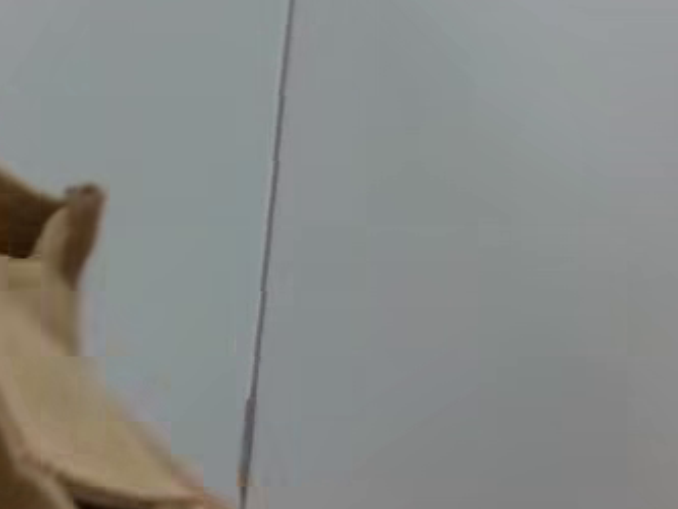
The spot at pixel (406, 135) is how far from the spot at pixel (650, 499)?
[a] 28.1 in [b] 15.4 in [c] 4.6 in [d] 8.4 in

d

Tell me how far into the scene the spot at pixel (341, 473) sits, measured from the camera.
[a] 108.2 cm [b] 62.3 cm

b

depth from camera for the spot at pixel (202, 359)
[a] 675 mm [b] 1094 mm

a

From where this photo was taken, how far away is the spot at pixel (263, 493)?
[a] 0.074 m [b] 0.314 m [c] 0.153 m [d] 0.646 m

d

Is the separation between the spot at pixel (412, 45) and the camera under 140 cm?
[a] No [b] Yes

b

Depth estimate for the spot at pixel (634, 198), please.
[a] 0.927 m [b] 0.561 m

b

